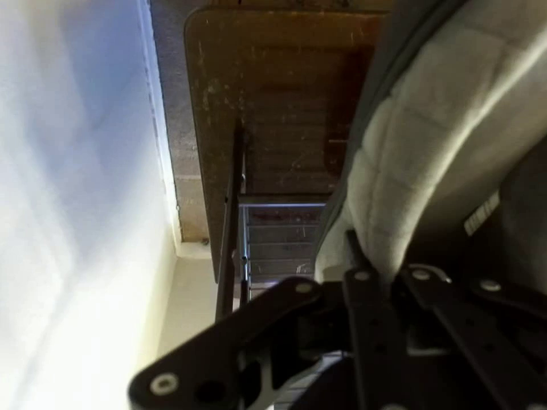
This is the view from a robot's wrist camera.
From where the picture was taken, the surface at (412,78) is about 9.3 centimeters away.
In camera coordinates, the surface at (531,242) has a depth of 14.3 centimeters.
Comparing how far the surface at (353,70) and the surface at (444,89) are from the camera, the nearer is the surface at (444,89).
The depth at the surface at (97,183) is 89.8 centimeters.
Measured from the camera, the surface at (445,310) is 10.0 centimeters away.
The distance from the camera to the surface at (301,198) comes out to 47.0 centimeters.
